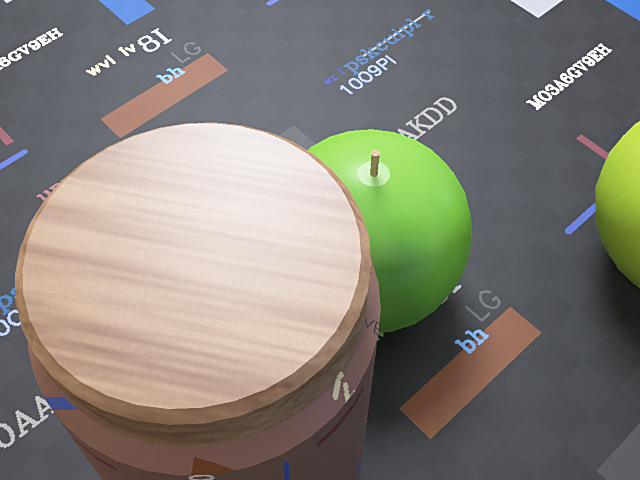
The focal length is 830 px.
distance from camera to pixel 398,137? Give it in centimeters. 27.6 cm
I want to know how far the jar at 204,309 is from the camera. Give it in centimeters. 14.9 cm
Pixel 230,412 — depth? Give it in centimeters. 13.9 cm
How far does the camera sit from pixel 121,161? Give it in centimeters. 16.7 cm
